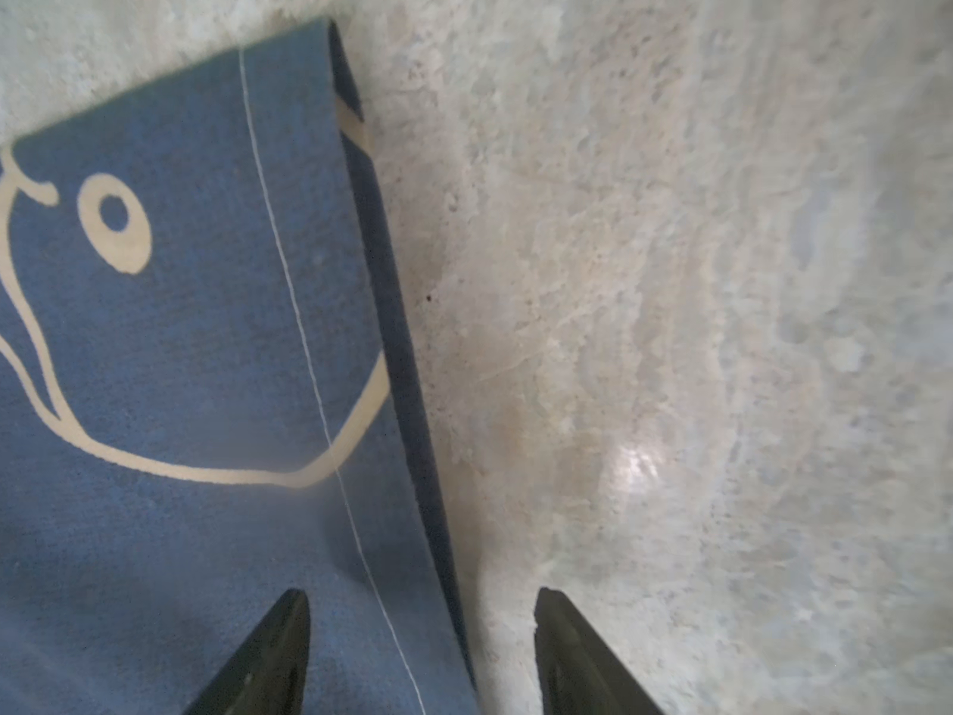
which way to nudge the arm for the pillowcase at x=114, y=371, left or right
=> Left!
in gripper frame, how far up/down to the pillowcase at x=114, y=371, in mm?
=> Move the gripper 40 millimetres up.
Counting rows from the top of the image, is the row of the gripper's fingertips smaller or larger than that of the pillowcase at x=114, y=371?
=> The row number is larger for the gripper's fingertips.
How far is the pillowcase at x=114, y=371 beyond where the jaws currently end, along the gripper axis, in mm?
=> Still 32 millimetres.
